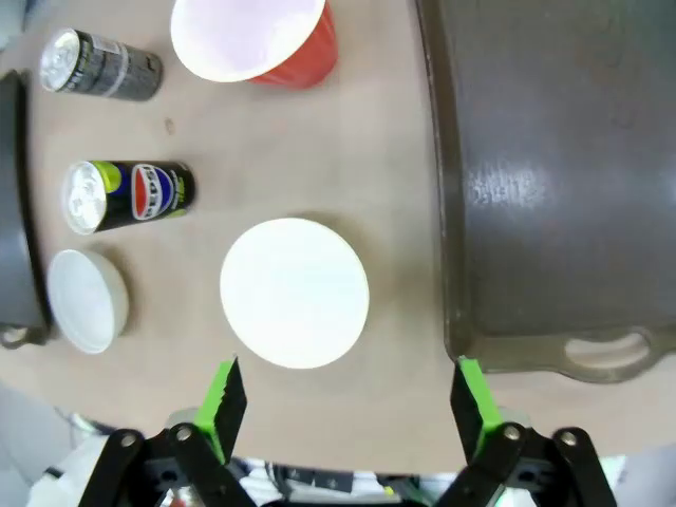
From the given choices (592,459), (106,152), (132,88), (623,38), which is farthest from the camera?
(106,152)

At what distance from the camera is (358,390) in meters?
0.33

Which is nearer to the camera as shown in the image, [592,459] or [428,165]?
[592,459]

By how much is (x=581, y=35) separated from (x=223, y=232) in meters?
0.34

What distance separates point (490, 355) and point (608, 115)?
0.690 feet

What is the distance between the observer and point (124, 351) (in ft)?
1.27

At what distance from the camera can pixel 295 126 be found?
0.946 ft

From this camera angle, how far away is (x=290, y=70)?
0.20 m

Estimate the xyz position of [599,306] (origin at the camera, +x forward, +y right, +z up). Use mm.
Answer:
(262, 209, -37)

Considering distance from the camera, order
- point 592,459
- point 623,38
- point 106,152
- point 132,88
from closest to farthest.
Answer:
point 592,459 → point 623,38 → point 132,88 → point 106,152

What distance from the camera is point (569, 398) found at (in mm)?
287

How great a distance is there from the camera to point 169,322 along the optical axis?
14.14 inches

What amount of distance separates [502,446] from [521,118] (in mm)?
240

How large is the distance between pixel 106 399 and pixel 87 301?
0.17m

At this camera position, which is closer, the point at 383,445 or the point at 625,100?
the point at 625,100

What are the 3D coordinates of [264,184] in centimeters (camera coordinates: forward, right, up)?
(30.5, -6.4, 6.3)

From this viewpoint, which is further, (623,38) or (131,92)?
(131,92)

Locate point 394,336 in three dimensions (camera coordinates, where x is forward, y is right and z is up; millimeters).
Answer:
(309, 42, -61)

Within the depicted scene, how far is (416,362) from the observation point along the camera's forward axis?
12.23 inches

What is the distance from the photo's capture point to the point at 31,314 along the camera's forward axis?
0.41 meters

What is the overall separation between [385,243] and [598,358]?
20.5 centimetres

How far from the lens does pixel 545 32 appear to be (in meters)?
0.23

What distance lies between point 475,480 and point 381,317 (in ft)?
0.77
